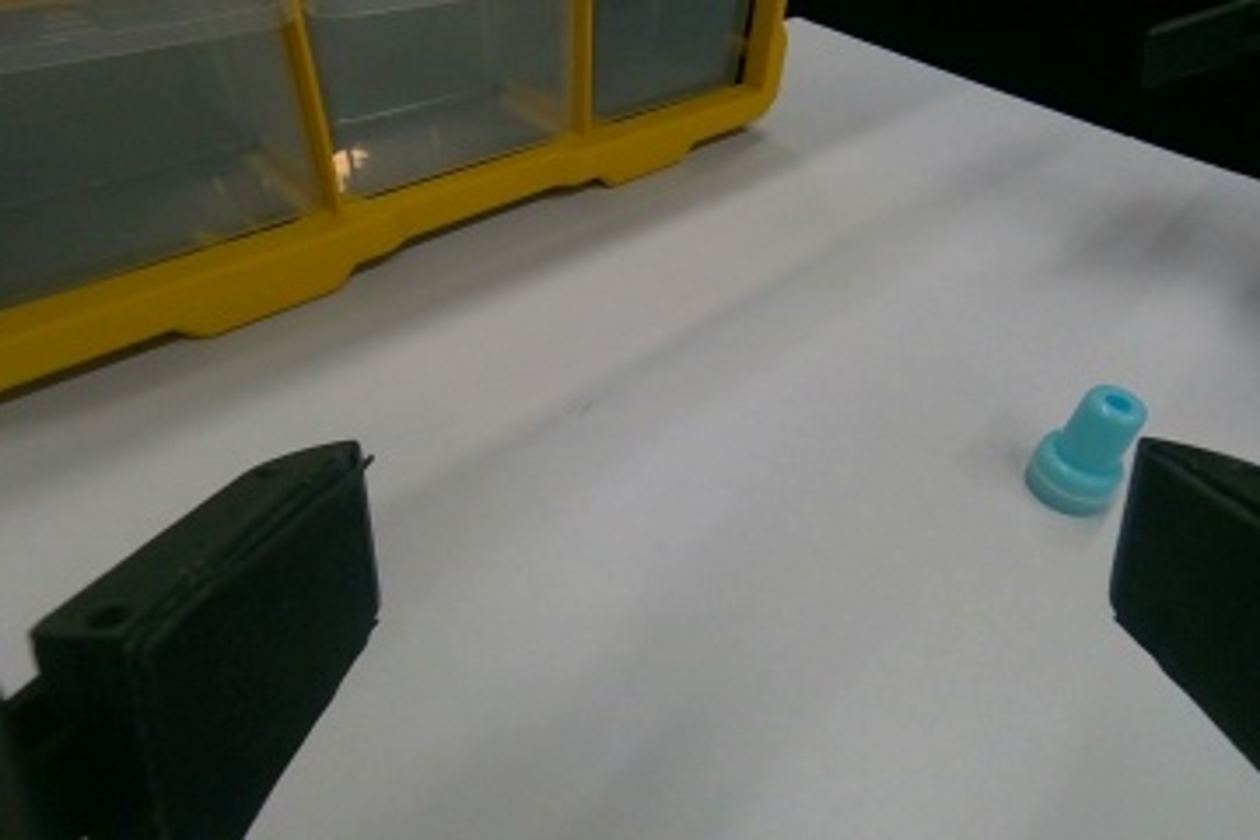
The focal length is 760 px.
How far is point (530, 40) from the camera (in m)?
0.305
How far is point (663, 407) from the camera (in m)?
0.256
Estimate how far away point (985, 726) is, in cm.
18.4
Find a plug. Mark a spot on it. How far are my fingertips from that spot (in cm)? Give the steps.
Where the fingertips would meet: at (726, 470), depth ≈ 11.4 cm
Plug: at (1086, 453), depth ≈ 22.8 cm
Forward = object depth - fingertip depth = 22.8 - 11.4 = 11.4 cm
Right of the fingertips ≈ 11.8 cm
Down from the fingertips ≈ 0.2 cm
Total distance = √(forward² + right² + down²) = √(11.4² + 11.8² + 0.2²) = 16.4 cm
